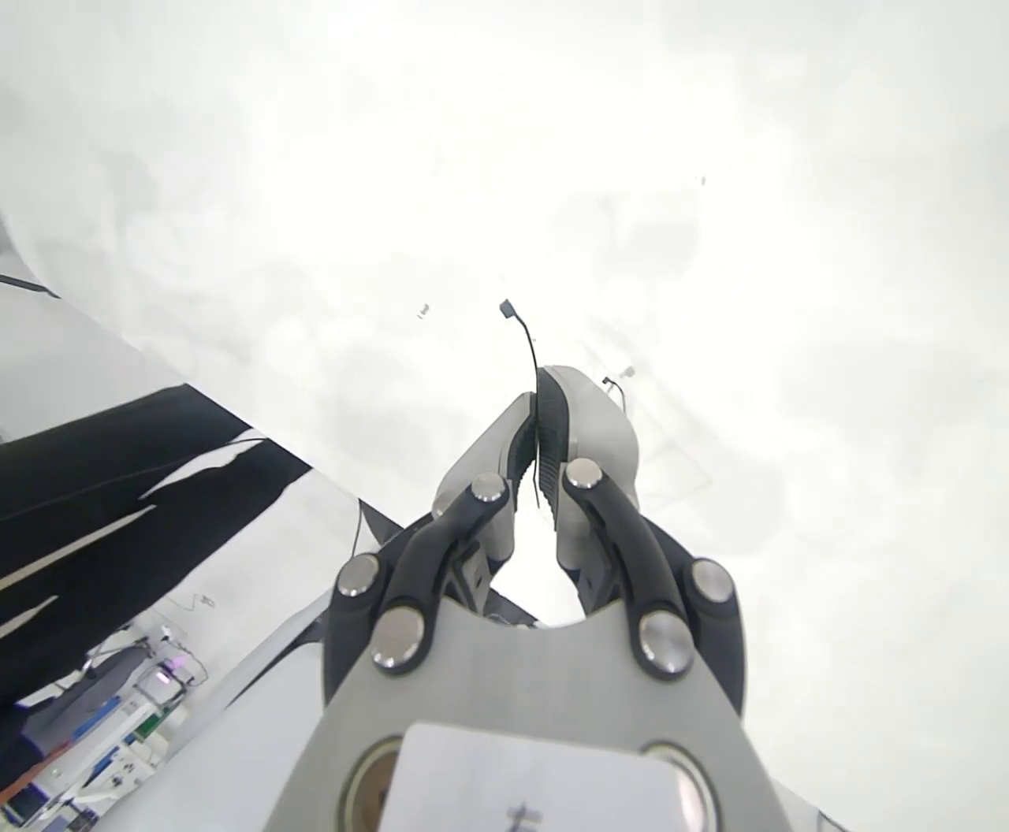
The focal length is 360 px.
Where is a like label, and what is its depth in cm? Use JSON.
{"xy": [524, 777], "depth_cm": 4.4}
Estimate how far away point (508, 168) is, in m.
0.175
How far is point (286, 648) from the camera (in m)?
0.463
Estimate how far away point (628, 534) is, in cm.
6.9
